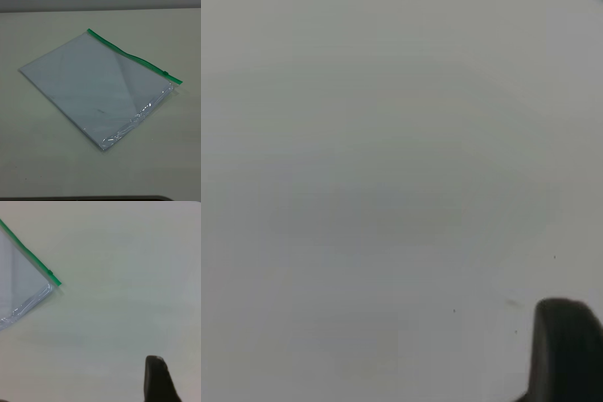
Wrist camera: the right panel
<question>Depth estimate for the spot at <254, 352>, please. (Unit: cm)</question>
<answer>46.8 centimetres</answer>
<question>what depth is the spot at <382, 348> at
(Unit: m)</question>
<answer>0.470 metres</answer>
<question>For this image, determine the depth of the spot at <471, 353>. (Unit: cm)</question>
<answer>47.0 centimetres</answer>
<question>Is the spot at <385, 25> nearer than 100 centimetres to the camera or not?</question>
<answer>yes</answer>
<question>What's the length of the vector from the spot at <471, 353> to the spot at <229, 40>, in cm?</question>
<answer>26.6 centimetres</answer>
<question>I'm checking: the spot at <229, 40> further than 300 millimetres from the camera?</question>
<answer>yes</answer>
